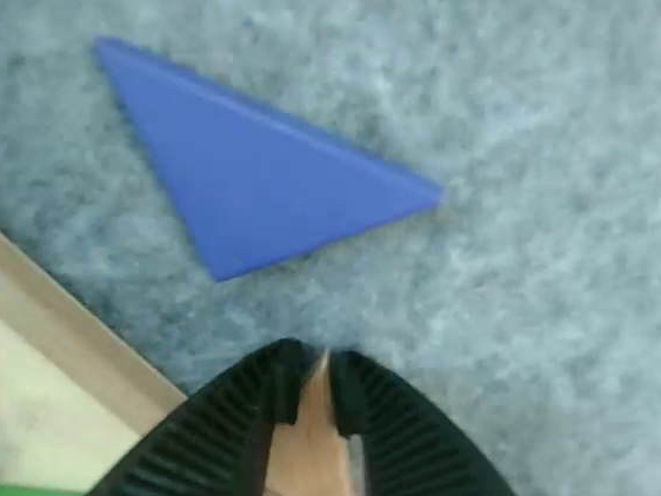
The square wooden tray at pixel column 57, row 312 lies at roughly 0.110 m from the camera.
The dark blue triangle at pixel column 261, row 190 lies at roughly 0.095 m from the camera.
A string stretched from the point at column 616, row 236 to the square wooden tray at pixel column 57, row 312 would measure 0.112 m.
